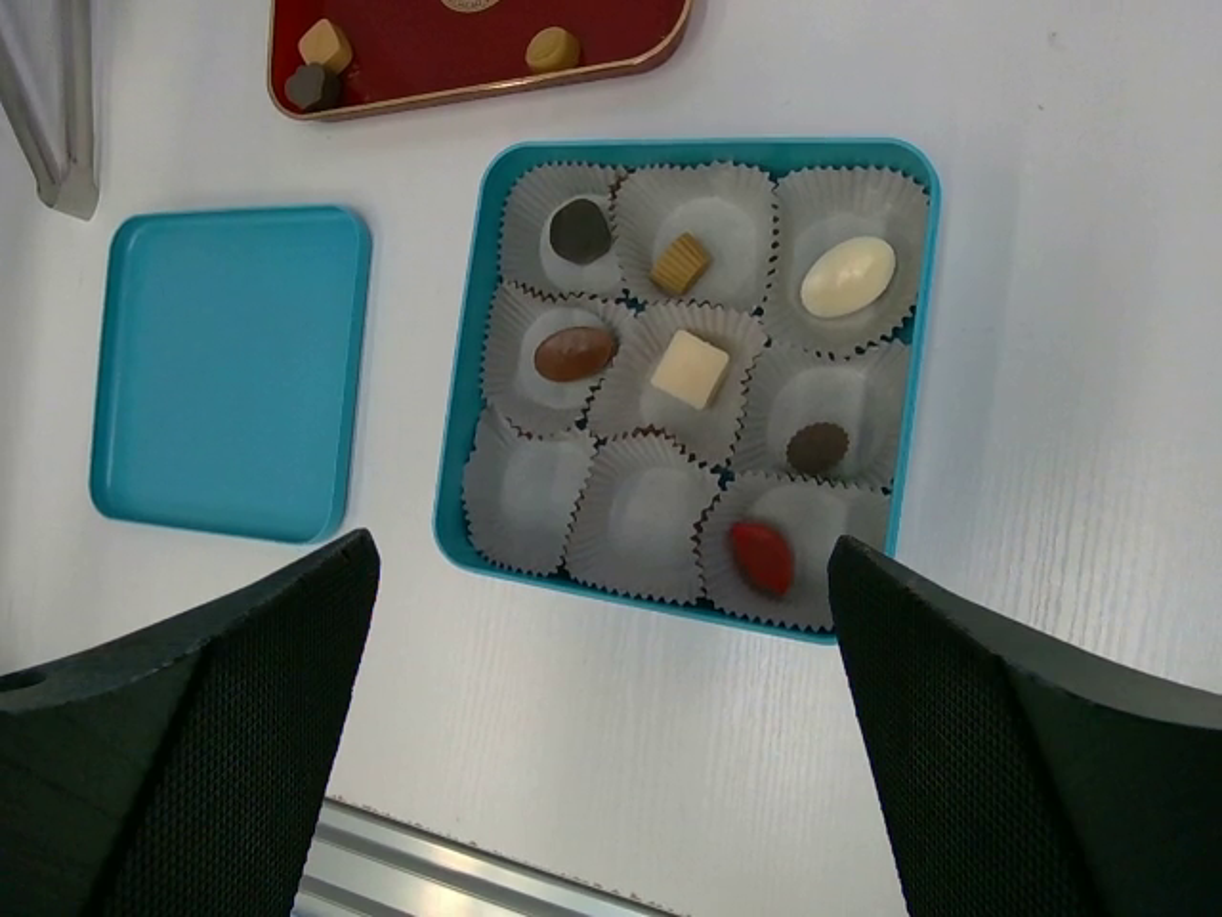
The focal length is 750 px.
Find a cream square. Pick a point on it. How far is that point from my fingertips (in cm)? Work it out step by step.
Where the fingertips would meet: pixel (599, 548), depth ≈ 14.9 cm
Cream square: pixel (690, 373), depth ≈ 32.3 cm
Forward = object depth - fingertip depth = 32.3 - 14.9 = 17.4 cm
Right of the fingertips ≈ 3.6 cm
Down from the fingertips ≈ -5.4 cm
Total distance = √(forward² + right² + down²) = √(17.4² + 3.6² + (-5.4)²) = 18.6 cm
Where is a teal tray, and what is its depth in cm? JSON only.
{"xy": [778, 153], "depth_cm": 29.5}
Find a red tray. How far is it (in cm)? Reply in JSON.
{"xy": [422, 52], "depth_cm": 39.7}
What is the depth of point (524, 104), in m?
0.38
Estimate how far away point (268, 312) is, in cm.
42.5
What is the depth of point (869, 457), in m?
0.30
